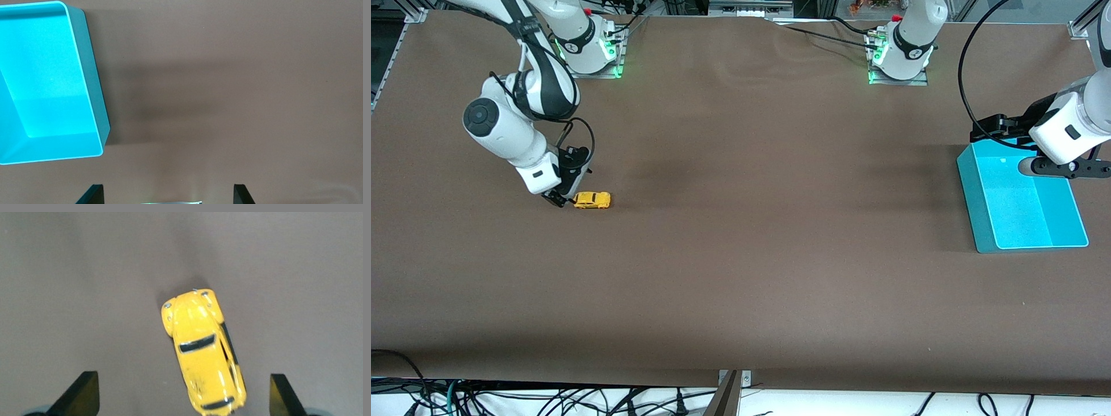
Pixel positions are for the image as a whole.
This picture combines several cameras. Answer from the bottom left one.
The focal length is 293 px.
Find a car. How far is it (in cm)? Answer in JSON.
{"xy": [202, 350], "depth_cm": 21.3}
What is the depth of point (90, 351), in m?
0.255
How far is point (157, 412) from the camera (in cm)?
25.4
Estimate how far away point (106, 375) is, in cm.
25.5
